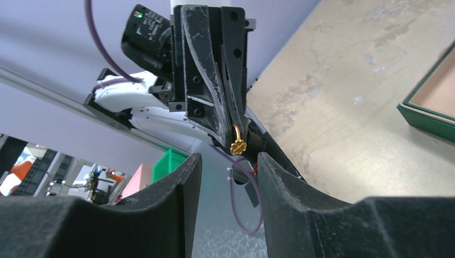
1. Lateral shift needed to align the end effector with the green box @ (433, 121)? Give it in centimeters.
right 25.6
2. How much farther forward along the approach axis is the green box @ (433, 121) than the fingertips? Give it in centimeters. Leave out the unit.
11.1
